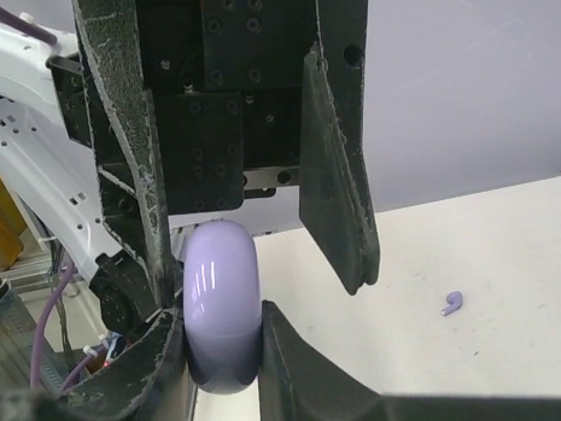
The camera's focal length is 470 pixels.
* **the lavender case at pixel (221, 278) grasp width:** 2 cm.
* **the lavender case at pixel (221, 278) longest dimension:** 5 cm.
